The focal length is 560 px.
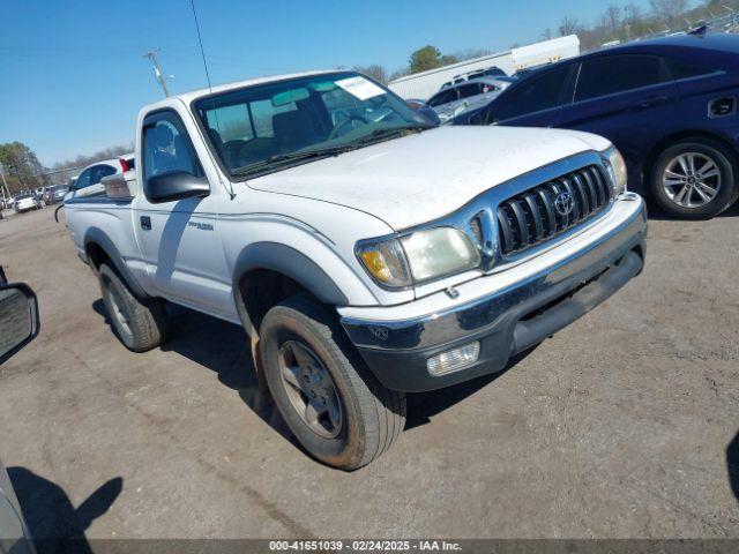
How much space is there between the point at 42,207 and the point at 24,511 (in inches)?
1989

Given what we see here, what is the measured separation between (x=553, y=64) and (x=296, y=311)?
16.3ft

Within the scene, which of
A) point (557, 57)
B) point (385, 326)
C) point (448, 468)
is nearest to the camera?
point (385, 326)

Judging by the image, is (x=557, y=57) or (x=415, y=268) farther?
(x=557, y=57)

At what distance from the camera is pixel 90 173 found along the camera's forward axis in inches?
540

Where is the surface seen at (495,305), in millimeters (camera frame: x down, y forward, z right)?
(115, 2291, 516)

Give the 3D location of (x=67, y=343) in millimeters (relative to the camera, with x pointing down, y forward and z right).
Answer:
(707, 5977, -3215)

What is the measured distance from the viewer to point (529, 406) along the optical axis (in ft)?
10.1

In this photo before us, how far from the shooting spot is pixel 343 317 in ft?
7.86

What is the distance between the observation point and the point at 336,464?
9.29ft

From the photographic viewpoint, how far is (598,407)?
2.94 meters

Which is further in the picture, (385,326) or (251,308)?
(251,308)

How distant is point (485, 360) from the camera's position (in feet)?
7.70

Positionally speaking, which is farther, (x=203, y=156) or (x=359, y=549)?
(x=203, y=156)

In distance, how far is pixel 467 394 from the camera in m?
3.33

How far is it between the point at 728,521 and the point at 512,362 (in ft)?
5.13

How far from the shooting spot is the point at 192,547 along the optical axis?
258 cm

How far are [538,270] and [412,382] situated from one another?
2.40ft

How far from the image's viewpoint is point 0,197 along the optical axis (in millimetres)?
64125

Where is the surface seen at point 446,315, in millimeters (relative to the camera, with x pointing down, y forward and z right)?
(153, 2223, 304)

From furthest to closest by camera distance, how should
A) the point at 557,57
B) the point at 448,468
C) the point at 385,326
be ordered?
the point at 557,57, the point at 448,468, the point at 385,326

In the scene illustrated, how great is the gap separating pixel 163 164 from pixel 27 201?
154 feet

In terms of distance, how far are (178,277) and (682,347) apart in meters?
3.19
